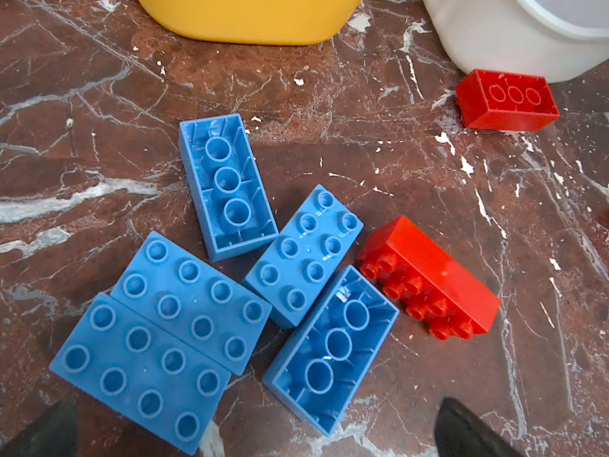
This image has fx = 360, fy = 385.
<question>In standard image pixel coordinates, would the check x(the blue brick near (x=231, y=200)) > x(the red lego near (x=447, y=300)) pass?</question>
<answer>no</answer>
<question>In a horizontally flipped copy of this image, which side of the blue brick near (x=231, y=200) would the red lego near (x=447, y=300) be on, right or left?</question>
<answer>left</answer>
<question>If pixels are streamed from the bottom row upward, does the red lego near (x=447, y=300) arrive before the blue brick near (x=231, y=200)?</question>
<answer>yes</answer>
